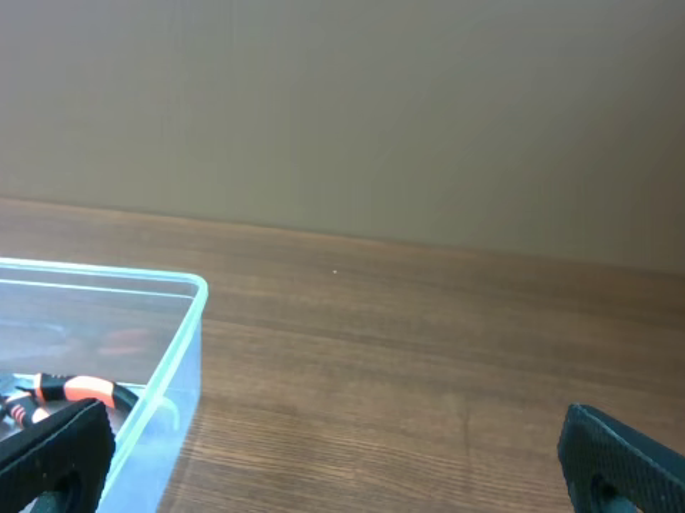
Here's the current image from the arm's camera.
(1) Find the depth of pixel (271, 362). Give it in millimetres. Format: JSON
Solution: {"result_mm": 394}
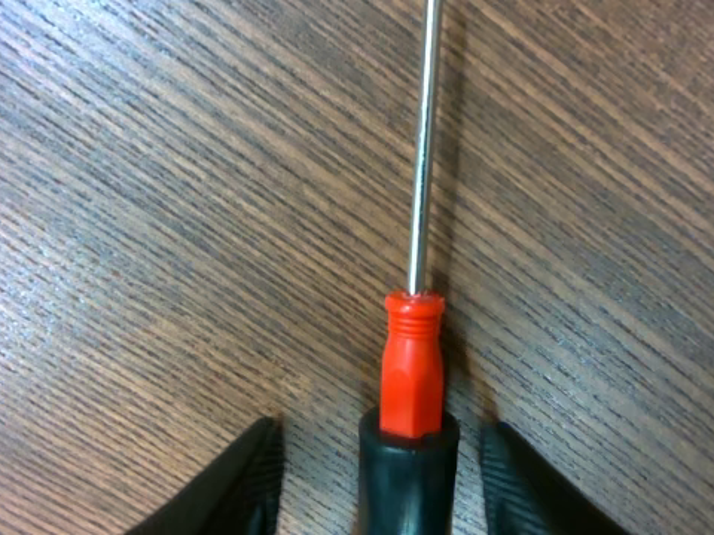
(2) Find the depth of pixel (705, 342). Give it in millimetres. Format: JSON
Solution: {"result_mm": 91}
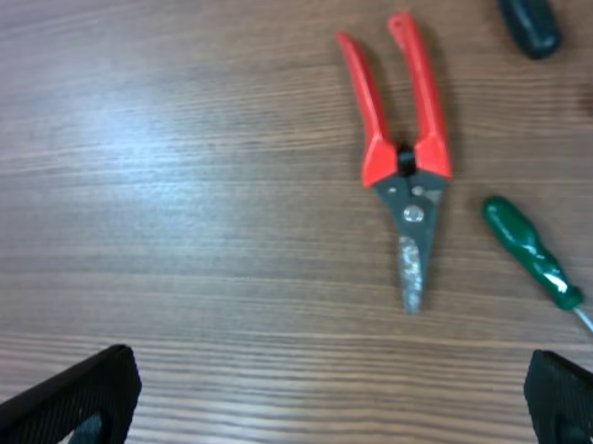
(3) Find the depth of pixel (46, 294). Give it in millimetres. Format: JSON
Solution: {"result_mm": 319}
